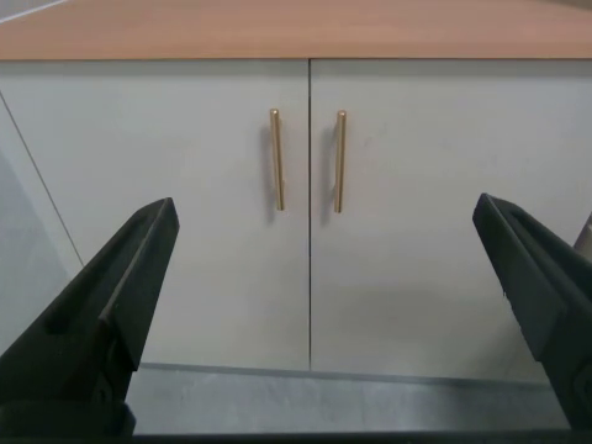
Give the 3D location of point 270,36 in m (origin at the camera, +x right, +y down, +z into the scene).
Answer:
(-0.029, -0.210, 0.454)

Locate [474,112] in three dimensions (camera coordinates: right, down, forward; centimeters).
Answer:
(21.4, -13.1, 48.1)

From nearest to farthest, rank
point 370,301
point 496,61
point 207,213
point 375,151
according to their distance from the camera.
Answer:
point 496,61
point 375,151
point 207,213
point 370,301

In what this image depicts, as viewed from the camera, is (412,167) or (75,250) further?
(75,250)

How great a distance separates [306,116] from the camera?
19.62 inches

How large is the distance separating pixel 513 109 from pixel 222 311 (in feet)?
1.851

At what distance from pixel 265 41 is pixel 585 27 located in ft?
1.278

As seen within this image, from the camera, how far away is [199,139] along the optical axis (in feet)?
1.732

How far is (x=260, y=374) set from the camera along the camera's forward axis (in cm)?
94.8

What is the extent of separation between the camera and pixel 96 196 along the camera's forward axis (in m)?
0.598

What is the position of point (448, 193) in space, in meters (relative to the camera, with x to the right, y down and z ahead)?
(0.210, -0.040, 0.554)

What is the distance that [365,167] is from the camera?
1.762ft

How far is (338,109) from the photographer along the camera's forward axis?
48.9 centimetres

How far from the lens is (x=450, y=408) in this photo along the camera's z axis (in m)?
0.877

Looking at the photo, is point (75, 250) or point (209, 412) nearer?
point (75, 250)

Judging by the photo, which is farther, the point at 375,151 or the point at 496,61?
the point at 375,151

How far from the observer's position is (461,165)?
527mm

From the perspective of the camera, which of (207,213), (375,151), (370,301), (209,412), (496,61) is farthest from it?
(209,412)

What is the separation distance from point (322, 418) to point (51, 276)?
613 mm

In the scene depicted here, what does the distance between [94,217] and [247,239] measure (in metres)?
0.240

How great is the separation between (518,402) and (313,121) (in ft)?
2.652

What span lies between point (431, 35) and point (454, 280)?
38.5 cm

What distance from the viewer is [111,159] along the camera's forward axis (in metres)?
0.557
